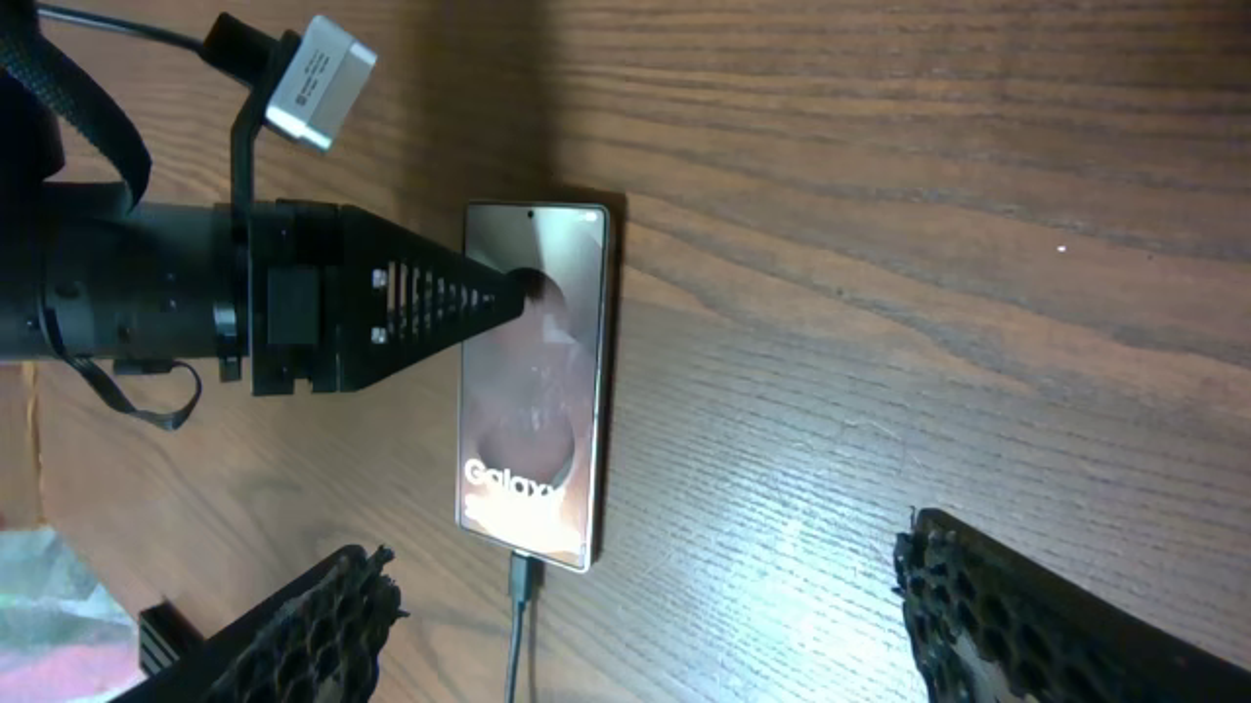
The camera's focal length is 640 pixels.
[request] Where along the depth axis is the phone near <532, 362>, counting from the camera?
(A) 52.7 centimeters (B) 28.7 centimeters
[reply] B
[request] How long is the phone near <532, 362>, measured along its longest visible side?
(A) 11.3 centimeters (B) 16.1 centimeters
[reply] B
